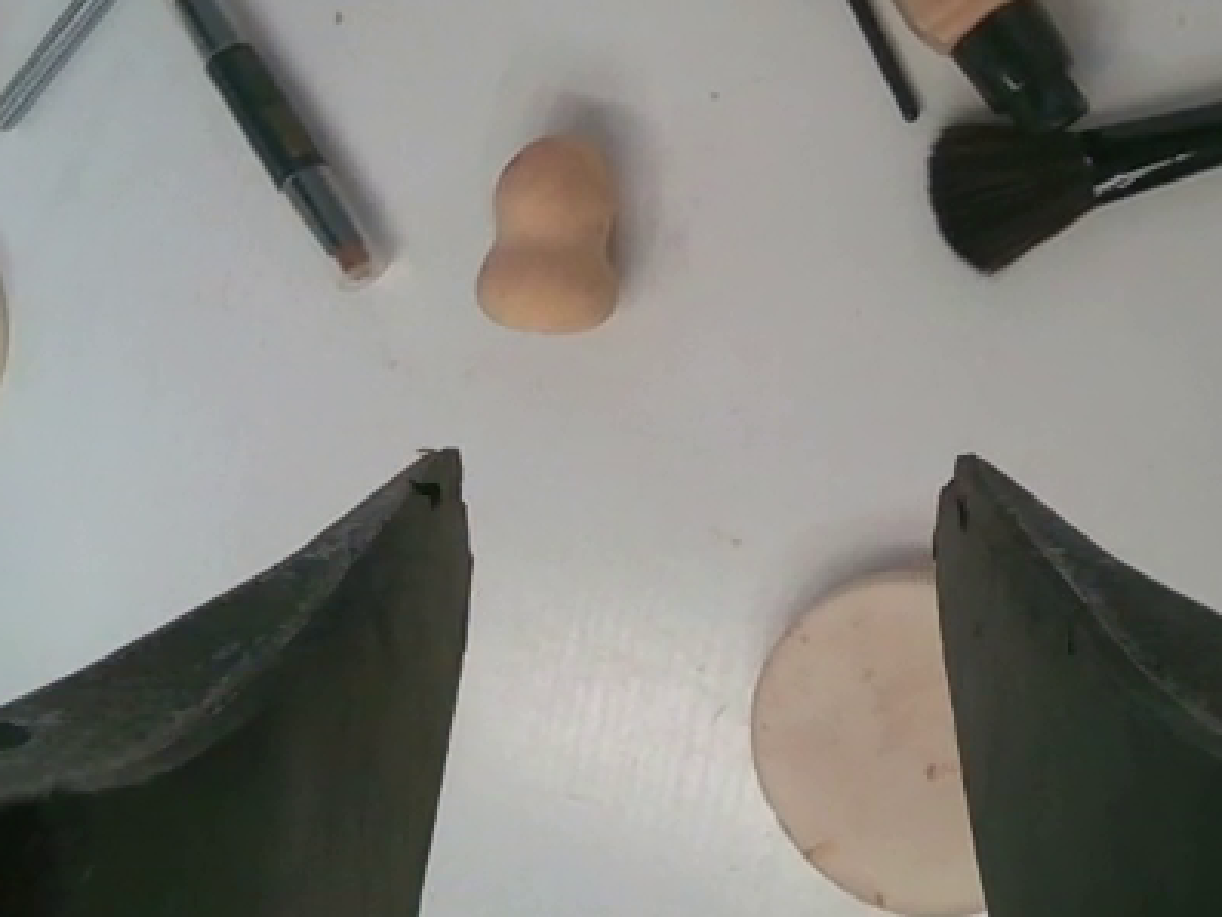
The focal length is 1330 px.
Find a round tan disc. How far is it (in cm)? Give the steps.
Pixel: (854, 727)
Endpoints: (833, 599), (881, 907)
Span in the image = sqrt((881 - 833)^2 + (907 - 599)^2) = 312 px
Physical span: about 8.0 cm
Depth = focal length * physical span / span in the image = 1330 * 8.0 / 312 = 34.1 cm
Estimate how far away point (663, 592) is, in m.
0.376
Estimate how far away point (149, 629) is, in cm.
44.6
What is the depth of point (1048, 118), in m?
0.310
